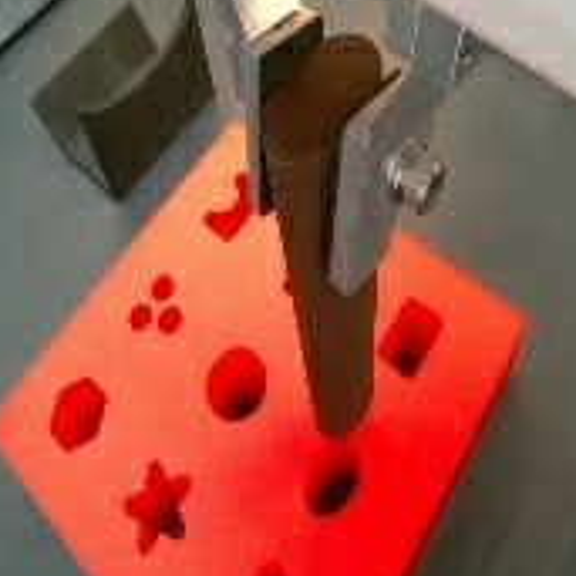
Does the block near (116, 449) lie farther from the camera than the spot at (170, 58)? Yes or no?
No
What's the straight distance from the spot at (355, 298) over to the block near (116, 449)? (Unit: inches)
About 7.3 inches
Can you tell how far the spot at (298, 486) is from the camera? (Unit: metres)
About 0.270 metres
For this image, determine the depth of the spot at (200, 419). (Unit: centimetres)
About 29.4 centimetres
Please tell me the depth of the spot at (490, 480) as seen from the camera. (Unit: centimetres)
About 30.7 centimetres
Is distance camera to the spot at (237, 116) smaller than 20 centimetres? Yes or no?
No
